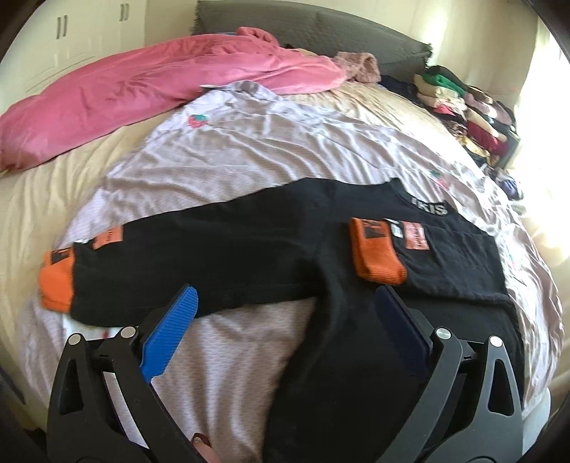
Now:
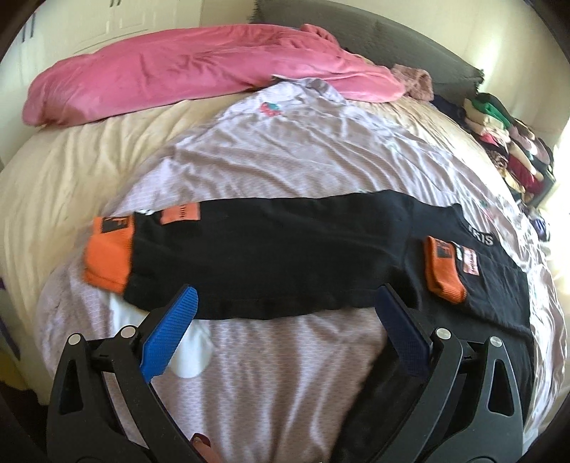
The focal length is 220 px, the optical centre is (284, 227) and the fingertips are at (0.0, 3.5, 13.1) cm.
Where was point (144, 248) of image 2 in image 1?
[82, 272]
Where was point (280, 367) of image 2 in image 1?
[191, 365]
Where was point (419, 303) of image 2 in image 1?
[336, 292]
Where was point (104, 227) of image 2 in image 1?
[53, 259]
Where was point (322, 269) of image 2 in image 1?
[223, 269]
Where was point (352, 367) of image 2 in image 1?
[263, 364]
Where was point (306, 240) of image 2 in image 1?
[210, 244]
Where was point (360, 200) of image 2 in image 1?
[270, 195]
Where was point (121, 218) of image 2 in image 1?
[64, 249]
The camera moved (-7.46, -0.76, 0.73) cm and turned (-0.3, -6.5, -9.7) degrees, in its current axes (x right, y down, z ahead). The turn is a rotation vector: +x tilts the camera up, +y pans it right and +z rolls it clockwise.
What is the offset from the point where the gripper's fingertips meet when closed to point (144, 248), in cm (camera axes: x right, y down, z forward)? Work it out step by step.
In image 1: (82, 272)
Lens distortion: too large to triangulate
Depth: about 17.2 cm
Right of the camera: about -12.9 cm
Down from the camera: about 1.9 cm
From the fingertips = (right, down, depth) - fingertips = (-12.9, 1.9, 17.2) - (0.0, 3.5, 13.1) = (-12.9, -1.6, 4.1) cm
Is that point where the fingertips would close? no
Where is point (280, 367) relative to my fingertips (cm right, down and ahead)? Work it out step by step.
In image 1: (191, 365)
Lens distortion: too large to triangulate
Depth: about 14.5 cm
Right of the camera: about -0.3 cm
Down from the camera: about 10.8 cm
From the fingertips = (right, down, depth) - fingertips = (-0.3, 10.8, 14.5) - (0.0, 3.5, 13.1) = (-0.3, 7.3, 1.4) cm
Is that point where the fingertips would close? no
